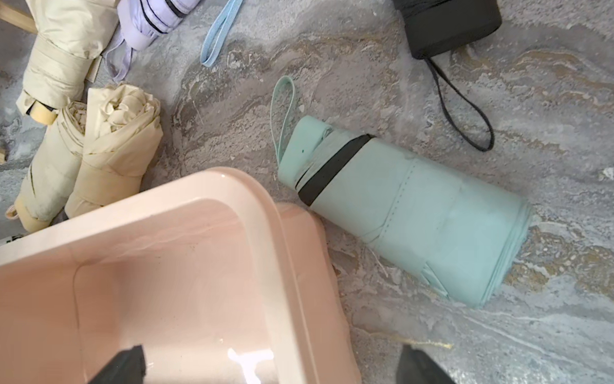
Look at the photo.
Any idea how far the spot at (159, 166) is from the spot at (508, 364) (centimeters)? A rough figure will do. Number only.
33

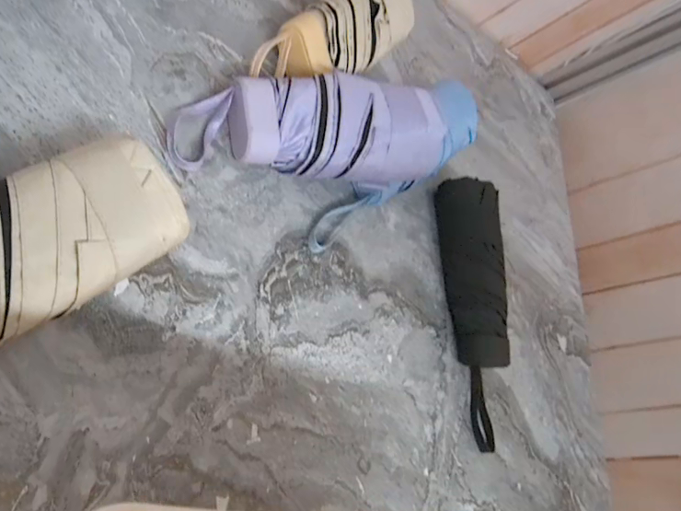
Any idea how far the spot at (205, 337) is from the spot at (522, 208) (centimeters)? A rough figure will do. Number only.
46

